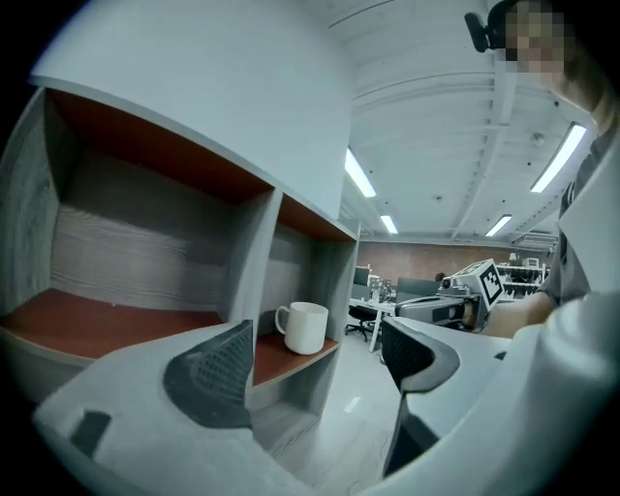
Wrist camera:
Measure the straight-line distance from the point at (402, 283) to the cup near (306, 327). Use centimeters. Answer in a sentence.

The direct distance between the point at (402, 283) and the cup near (306, 327) works out to 225.9cm.

